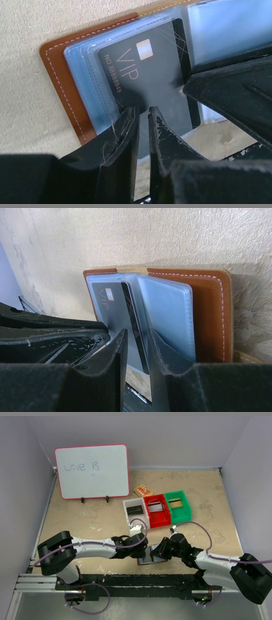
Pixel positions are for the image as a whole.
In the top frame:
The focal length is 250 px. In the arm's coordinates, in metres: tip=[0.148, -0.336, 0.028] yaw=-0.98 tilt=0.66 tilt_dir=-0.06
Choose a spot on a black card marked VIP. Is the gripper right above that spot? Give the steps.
Black card marked VIP: at (150, 68)
Where the gripper would land: (132, 99)
Error right in the image: about 0.006 m
Error up in the image: about 0.026 m
Image right, in the arm's axes = (cos(yaw), sin(yaw)) = (cos(-0.98), sin(-0.98)) = (0.557, -0.830)
Image up, in the arm's axes = (-sin(yaw), cos(yaw)) = (0.830, 0.557)
Move = error right * image right + error up * image up = 0.006 * (0.557, -0.830) + 0.026 * (0.830, 0.557) = (0.025, 0.010) m
Goal = tip + move = (0.148, -0.336) + (0.025, 0.010) = (0.173, -0.326) m
Length of the move = sqrt(0.025^2 + 0.010^2) = 0.027 m
Lined up (within 0.02 m)? 0.027 >= 0.02, so no
